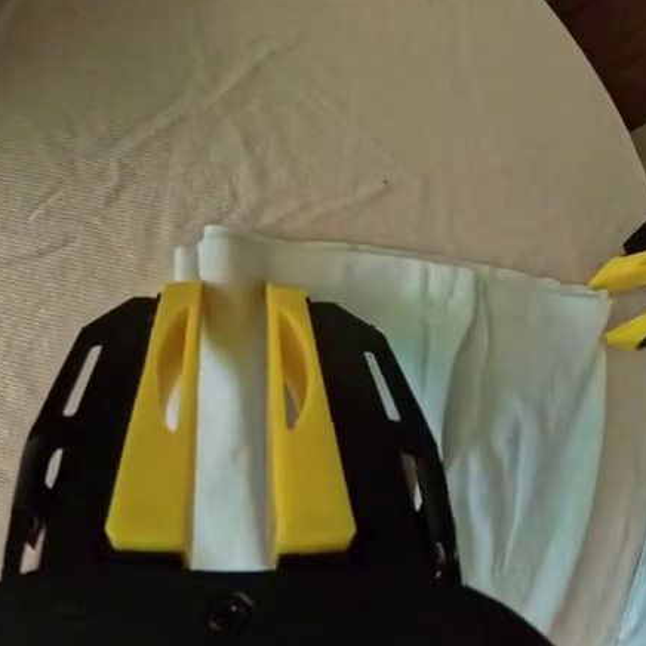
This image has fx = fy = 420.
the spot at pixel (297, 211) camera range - 18.5 centimetres
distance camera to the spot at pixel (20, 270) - 13.6 centimetres
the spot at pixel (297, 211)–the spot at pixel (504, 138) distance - 16.3 centimetres
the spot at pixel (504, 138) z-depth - 24.8 centimetres
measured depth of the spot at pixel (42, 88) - 14.1 centimetres
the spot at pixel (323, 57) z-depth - 20.0 centimetres
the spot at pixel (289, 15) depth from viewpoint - 19.6 centimetres
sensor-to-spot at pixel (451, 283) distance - 21.2 centimetres
